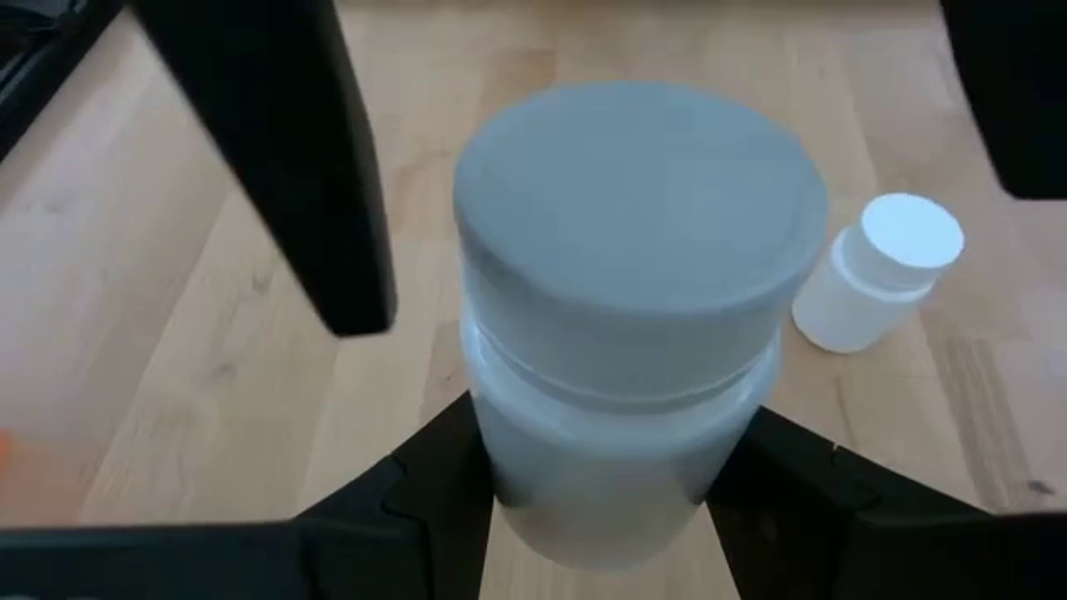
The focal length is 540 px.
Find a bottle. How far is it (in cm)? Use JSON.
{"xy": [894, 250], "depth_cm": 19.6}
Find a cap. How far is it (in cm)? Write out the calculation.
Location: (642, 194)
Edge pixels: (462, 241), (821, 241)
Size in pixels = 821 - 462 = 359 px
Physical size ≈ 3.1 cm
Depth = focal length * physical size / size in pixels = 540 * 3.1 / 359 = 4.7 cm
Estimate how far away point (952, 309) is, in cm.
26.0
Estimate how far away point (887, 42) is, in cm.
36.0
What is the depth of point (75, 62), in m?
0.387
